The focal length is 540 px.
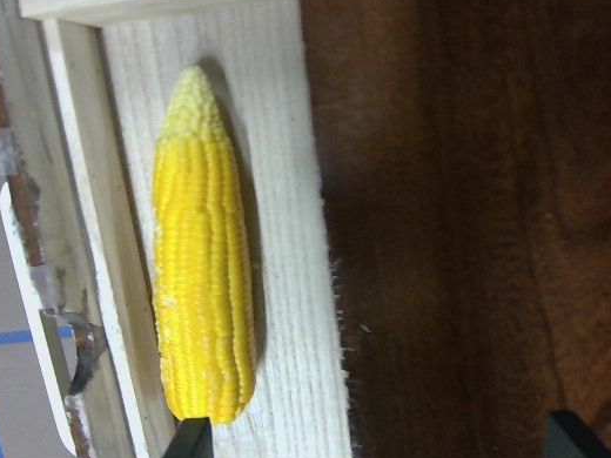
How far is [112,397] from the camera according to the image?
310mm

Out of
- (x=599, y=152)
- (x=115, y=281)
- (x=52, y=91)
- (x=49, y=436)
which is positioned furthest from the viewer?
(x=49, y=436)

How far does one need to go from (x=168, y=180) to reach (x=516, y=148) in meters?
0.168

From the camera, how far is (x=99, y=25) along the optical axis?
305 mm

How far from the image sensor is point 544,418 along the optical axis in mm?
226

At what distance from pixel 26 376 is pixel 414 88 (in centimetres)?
43.4

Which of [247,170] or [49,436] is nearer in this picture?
[247,170]

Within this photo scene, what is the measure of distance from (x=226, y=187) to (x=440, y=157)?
0.122 meters

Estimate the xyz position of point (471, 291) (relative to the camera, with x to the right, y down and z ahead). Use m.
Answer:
(0.067, 0.025, 0.217)

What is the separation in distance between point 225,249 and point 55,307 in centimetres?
8.4

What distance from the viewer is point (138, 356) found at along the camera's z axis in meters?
0.321

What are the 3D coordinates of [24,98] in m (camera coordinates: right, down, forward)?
(-0.130, -0.061, 0.258)

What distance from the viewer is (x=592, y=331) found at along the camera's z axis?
0.217 m

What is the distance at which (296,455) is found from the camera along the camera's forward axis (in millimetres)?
376

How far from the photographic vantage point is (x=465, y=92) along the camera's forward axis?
0.659 feet

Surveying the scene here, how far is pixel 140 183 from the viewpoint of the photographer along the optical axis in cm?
32.2

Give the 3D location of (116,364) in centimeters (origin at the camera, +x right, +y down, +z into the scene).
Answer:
(-10.6, 7.7, 31.3)

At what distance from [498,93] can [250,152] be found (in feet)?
0.518

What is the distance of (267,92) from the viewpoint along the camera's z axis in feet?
1.019

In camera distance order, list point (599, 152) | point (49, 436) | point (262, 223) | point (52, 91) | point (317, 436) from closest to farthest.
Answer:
point (599, 152) → point (52, 91) → point (262, 223) → point (317, 436) → point (49, 436)

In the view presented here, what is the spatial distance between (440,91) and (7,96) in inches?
7.40

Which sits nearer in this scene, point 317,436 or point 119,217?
point 119,217

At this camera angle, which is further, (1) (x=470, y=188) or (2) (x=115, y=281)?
(2) (x=115, y=281)
